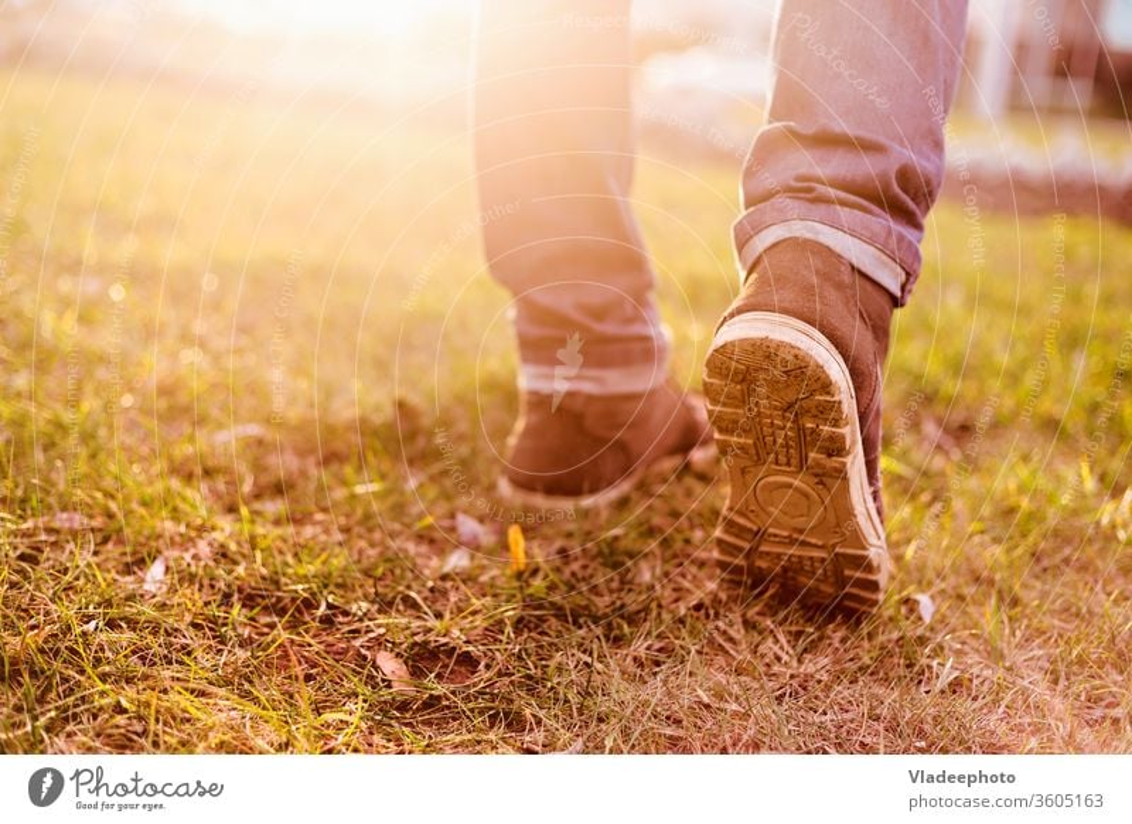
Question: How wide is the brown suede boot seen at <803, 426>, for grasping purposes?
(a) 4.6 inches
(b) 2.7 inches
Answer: a

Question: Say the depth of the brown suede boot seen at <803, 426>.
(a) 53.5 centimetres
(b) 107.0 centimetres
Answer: b

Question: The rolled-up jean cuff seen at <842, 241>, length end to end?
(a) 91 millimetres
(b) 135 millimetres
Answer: b

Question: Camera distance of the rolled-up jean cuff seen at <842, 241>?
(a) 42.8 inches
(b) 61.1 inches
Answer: a

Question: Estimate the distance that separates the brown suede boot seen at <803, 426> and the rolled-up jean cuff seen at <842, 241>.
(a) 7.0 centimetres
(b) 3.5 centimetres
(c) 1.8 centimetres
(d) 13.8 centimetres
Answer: d

